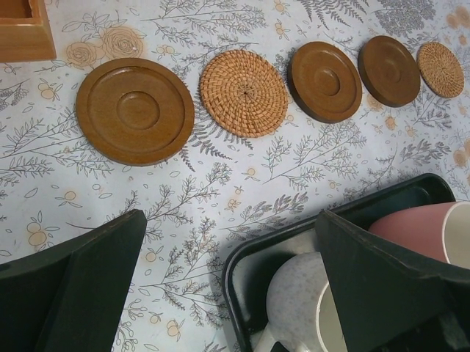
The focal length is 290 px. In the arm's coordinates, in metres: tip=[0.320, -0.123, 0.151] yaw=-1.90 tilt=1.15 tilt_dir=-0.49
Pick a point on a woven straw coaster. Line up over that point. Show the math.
Woven straw coaster: at (244, 93)
Where the gripper would land: (182, 231)
Offset right in the image: about 0.061 m
Offset up in the image: about 0.156 m
Image right, in the arm's axes = (cos(yaw), sin(yaw)) = (cos(-1.90), sin(-1.90)) = (-0.323, -0.946)
Image up, in the arm's axes = (-sin(yaw), cos(yaw)) = (0.946, -0.323)
Move = offset right * image right + offset up * image up = 0.061 * (-0.323, -0.946) + 0.156 * (0.946, -0.323) = (0.128, -0.108) m
Target = tip + move = (0.320, -0.123) + (0.128, -0.108) = (0.448, -0.231) m
Length of the move = sqrt(0.128^2 + (-0.108)^2) = 0.167 m
Already lined up (within 0.02 m)? 0.167 >= 0.02, so no
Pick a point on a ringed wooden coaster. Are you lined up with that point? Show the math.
Ringed wooden coaster: at (136, 106)
Where the gripper would land: (182, 231)
Offset right in the image: about -0.052 m
Offset up in the image: about 0.119 m
Image right, in the arm's axes = (cos(yaw), sin(yaw)) = (cos(-1.90), sin(-1.90)) = (-0.323, -0.946)
Image up, in the arm's axes = (-sin(yaw), cos(yaw)) = (0.946, -0.323)
Move = offset right * image right + offset up * image up = -0.052 * (-0.323, -0.946) + 0.119 * (0.946, -0.323) = (0.129, 0.011) m
Target = tip + move = (0.320, -0.123) + (0.129, 0.011) = (0.449, -0.112) m
Length of the move = sqrt(0.129^2 + 0.011^2) = 0.129 m
Lined up (within 0.02 m)? 0.129 >= 0.02, so no
